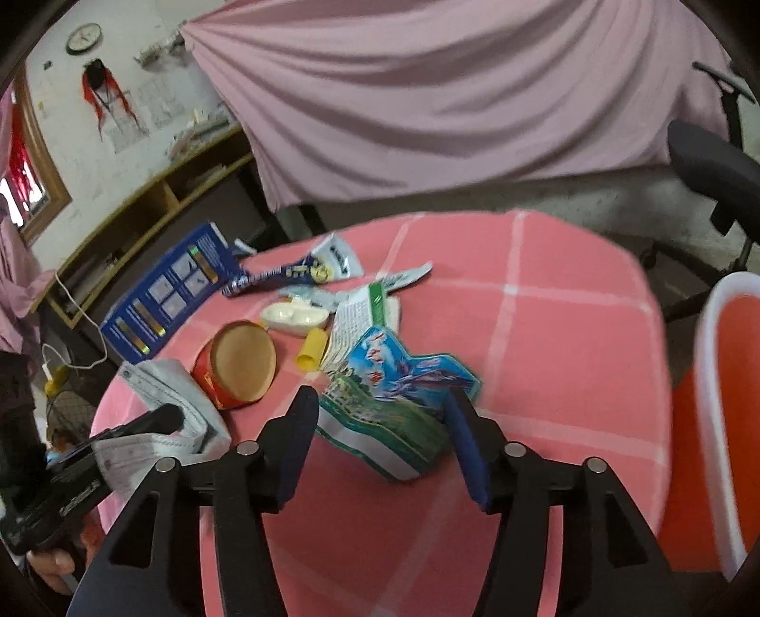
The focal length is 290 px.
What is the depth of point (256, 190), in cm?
130.3
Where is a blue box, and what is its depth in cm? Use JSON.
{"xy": [151, 311], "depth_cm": 25.6}
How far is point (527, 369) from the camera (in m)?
0.131
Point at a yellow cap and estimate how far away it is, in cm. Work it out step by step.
Position in the image: (309, 356)
Edges: (304, 372), (318, 328)
Span in pixels = sqrt((318 - 304)^2 + (372 - 328)^2) = 46 px
Real span: about 3.1 cm
Depth = focal length * real span / span in pixels = 290 * 3.1 / 46 = 19.5 cm
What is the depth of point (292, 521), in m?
0.109
